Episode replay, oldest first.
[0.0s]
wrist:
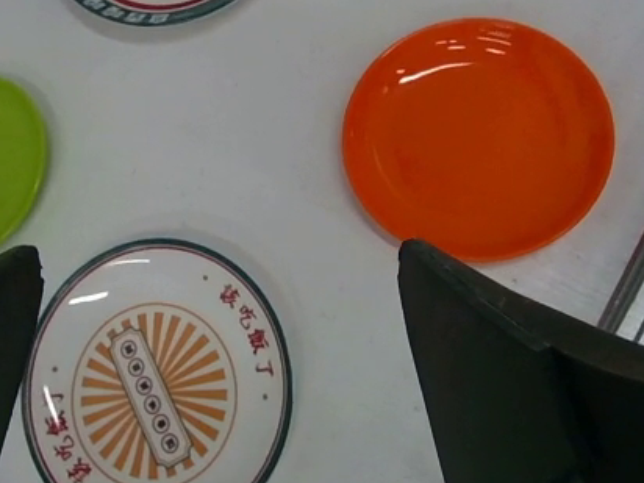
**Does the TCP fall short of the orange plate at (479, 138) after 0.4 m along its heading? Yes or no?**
No.

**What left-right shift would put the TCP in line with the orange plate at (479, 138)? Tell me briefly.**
0.149 m right, roughly.

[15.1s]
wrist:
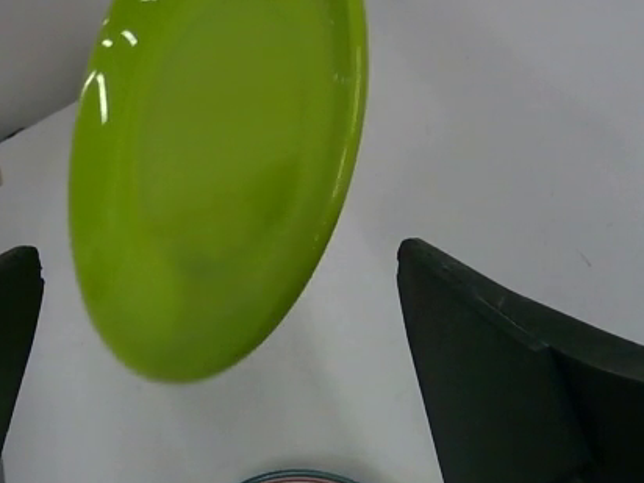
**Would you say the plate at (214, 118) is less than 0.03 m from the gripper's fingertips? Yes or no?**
No.

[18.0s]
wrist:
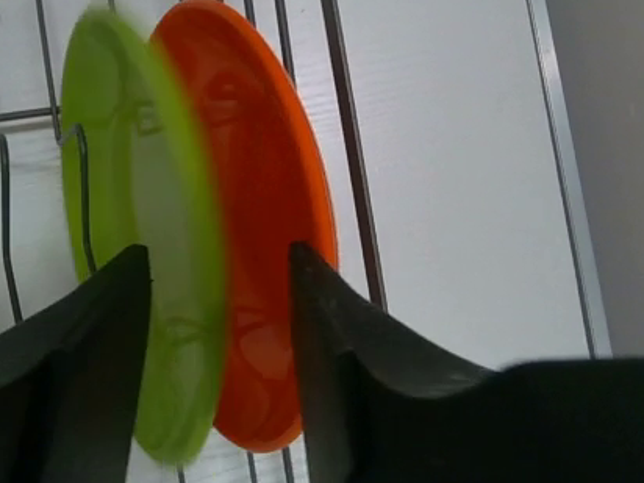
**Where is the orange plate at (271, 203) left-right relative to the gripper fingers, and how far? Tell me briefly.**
0.014 m right to line up with the orange plate at (271, 203).

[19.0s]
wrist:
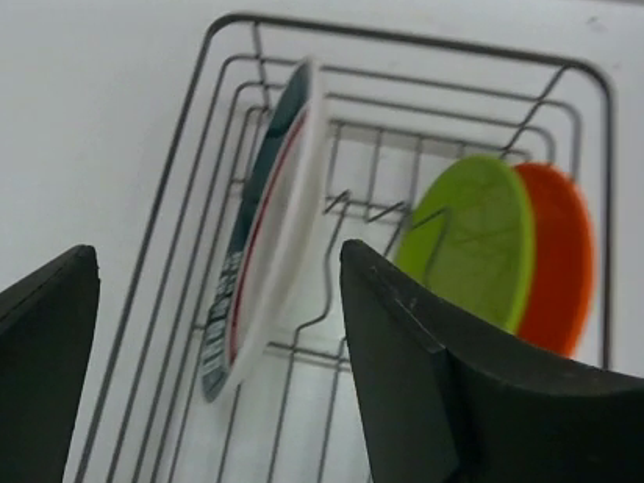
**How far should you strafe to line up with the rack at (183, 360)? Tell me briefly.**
Roughly 0.034 m left.

